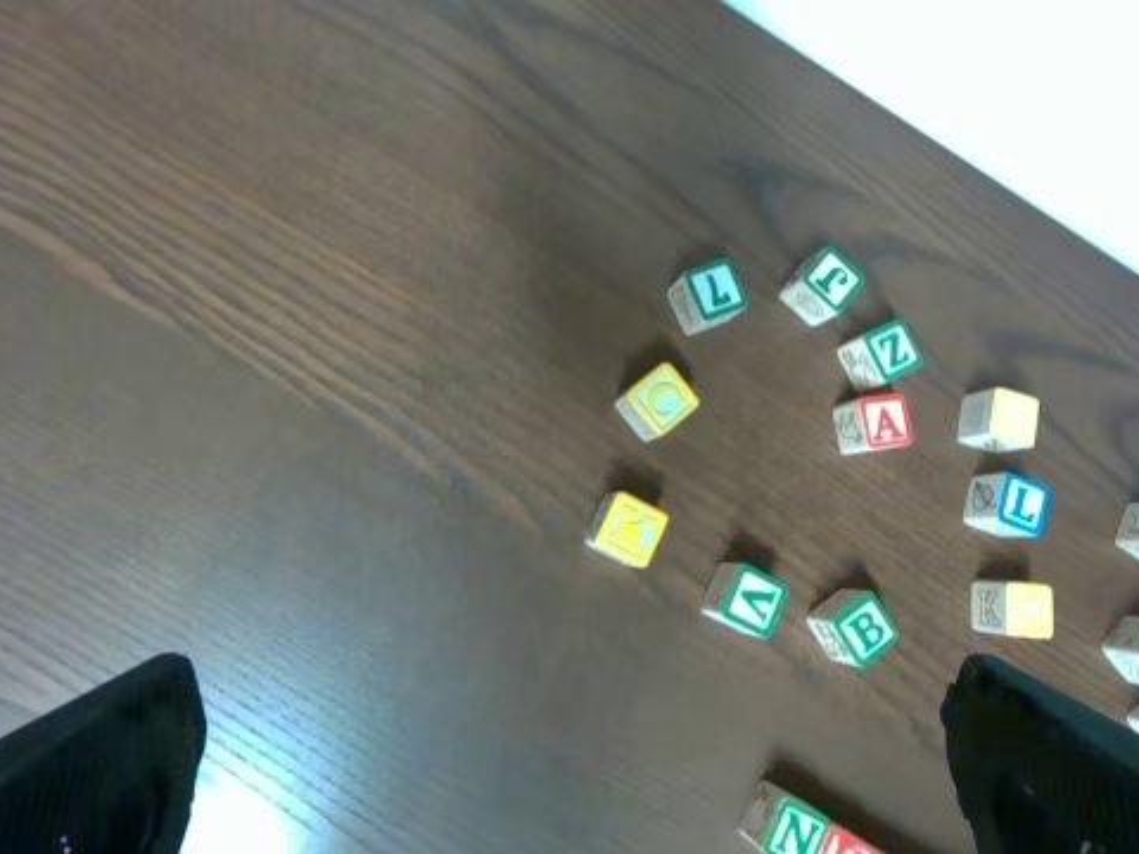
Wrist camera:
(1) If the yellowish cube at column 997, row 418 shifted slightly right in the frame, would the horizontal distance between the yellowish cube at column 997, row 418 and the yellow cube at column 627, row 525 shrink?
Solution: No.
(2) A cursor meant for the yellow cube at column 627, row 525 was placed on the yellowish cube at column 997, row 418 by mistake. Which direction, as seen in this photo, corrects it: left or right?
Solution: Left.
